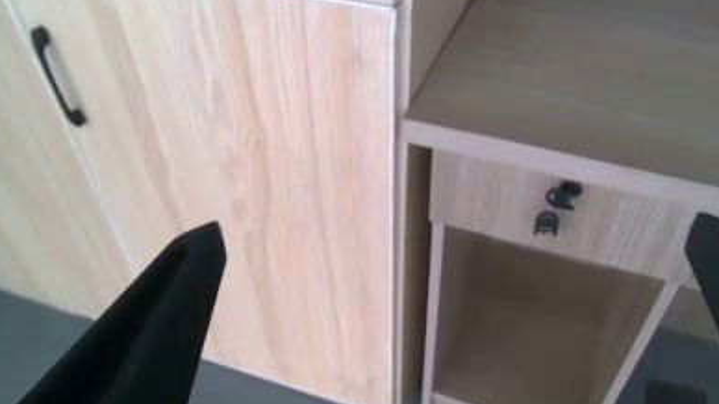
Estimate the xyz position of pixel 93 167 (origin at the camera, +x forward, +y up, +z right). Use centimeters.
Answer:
(79.1, 4.0, -33.2)

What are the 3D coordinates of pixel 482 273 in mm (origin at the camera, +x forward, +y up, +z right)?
(1112, -135, 230)

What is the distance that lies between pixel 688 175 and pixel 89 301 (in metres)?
0.939

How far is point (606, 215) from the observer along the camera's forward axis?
1.899 ft

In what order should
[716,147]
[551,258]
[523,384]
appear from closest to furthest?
[716,147]
[523,384]
[551,258]

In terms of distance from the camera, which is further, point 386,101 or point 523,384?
point 523,384

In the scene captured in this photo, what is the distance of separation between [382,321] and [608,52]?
423 mm

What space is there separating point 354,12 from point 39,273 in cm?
80.3

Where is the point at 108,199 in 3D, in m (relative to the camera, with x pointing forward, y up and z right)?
(0.825, 0.001, -0.329)

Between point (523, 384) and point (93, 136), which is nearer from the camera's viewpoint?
point (93, 136)

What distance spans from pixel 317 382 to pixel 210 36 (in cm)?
58.3

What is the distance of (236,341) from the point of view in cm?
96.0

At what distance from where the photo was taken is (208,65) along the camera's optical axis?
61.6cm

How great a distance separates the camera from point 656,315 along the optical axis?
2.147 feet

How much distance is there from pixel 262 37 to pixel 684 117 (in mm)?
405

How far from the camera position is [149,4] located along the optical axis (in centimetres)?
59.4

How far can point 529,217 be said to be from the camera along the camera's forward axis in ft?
1.998

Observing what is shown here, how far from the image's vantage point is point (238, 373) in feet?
3.641

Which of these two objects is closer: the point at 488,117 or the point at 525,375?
the point at 488,117

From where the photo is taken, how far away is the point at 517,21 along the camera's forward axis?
70.2 centimetres

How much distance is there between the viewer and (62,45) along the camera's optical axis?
2.194 ft

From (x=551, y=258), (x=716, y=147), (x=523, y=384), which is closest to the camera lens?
(x=716, y=147)

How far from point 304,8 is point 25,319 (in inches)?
38.92
